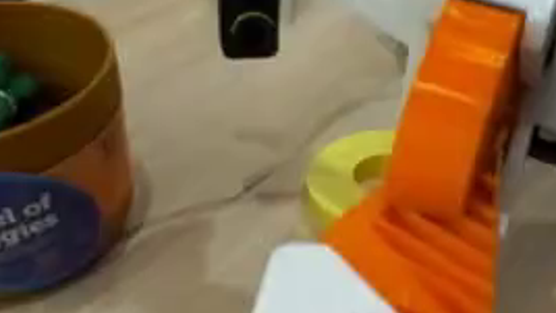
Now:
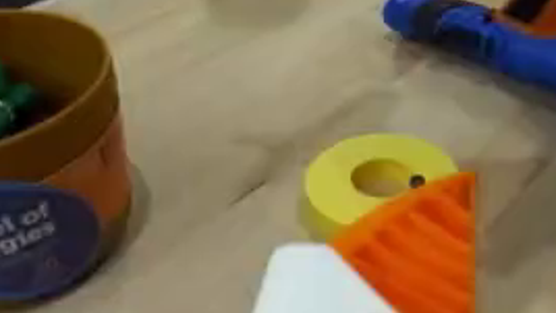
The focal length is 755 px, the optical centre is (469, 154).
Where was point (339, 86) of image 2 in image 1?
[341, 82]
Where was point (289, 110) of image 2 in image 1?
[291, 106]
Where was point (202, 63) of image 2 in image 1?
[204, 57]
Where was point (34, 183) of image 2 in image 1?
[36, 175]
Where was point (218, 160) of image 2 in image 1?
[220, 155]
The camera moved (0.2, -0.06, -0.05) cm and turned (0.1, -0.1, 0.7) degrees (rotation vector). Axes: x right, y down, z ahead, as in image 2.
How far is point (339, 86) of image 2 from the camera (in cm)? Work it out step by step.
Same point in image 1: (341, 82)
Lens distortion: small
Without the rotation = (341, 82) rotated by (-0.1, 0.1, -0.7) degrees = (342, 85)
Shift in x = 342 − 339 = 3 px, too small to triangulate
Depth ≈ 54.1 cm
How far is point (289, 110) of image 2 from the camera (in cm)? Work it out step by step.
Same point in image 1: (291, 106)
Lens distortion: small
Without the rotation = (291, 106) rotated by (-0.1, 0.1, -0.7) degrees = (292, 110)
Shift in x = 292 − 289 = 3 px, too small to triangulate
Depth ≈ 51.3 cm
